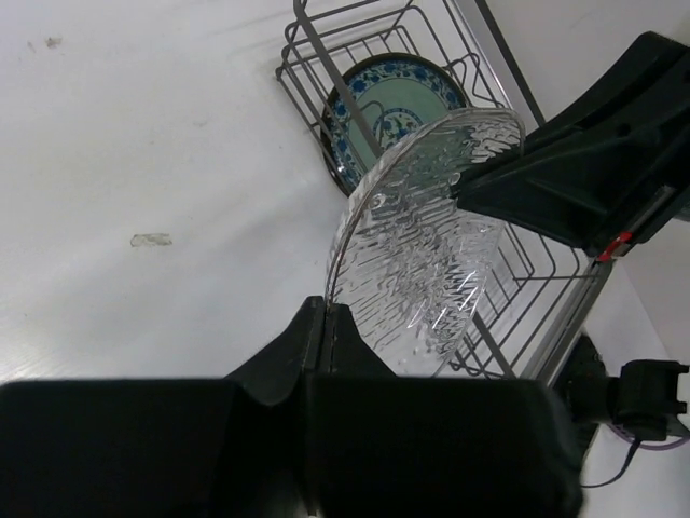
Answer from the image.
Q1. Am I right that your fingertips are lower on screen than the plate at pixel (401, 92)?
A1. yes

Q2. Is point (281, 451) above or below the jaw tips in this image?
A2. below

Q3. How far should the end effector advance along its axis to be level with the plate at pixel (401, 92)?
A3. 278 mm

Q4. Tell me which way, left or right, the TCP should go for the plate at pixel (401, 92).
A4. right

